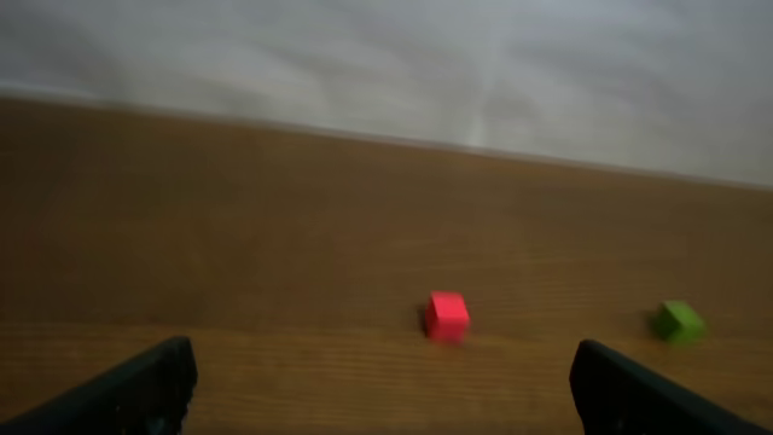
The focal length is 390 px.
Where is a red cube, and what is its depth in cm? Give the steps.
Pixel: (447, 309)
Edge pixels: (447, 293), (447, 342)
Size in pixels = 342 − 293 = 49 px
Actual size ≈ 3.9 cm
Distance from the camera = focal length × actual size / size in pixels = 390 × 3.9 / 49 = 31.0 cm
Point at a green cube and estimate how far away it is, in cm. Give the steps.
Pixel: (678, 322)
Edge pixels: (662, 339), (692, 309)
Size in pixels = √((692 − 662)² + (339 − 309)²) = 42 px
Actual size ≈ 4.0 cm
Distance from the camera = focal length × actual size / size in pixels = 390 × 4.0 / 42 = 37.1 cm
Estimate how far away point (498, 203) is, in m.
0.53
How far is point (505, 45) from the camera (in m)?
0.57
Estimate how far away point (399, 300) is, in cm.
34.5
